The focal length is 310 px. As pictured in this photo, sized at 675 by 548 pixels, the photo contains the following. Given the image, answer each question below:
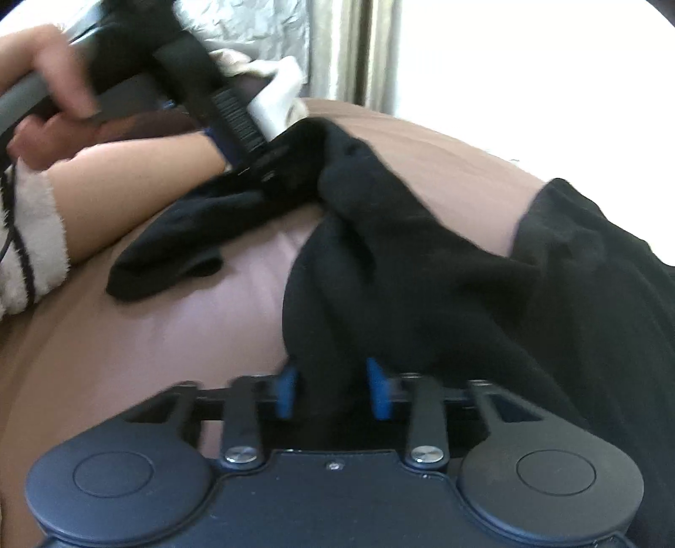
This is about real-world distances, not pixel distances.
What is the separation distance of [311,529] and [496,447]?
1.66 inches

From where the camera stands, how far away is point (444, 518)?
4.0 centimetres

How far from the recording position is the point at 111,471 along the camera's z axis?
0.04 m

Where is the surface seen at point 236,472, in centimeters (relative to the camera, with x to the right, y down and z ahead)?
(-1.8, 3.5, 5.2)

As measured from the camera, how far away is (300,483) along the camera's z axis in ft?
0.17

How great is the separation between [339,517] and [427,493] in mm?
17

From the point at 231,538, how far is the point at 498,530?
0.142 ft

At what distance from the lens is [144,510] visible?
0.122 ft

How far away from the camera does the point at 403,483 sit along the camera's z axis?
50 millimetres

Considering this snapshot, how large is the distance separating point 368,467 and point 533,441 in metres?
0.04

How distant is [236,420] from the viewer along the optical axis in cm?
7.0

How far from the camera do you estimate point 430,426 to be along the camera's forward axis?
6.7cm

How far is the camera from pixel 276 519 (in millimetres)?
41

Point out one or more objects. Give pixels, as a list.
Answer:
- garment [422, 274]

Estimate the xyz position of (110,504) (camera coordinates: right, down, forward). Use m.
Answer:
(-0.039, 0.038, 0.036)
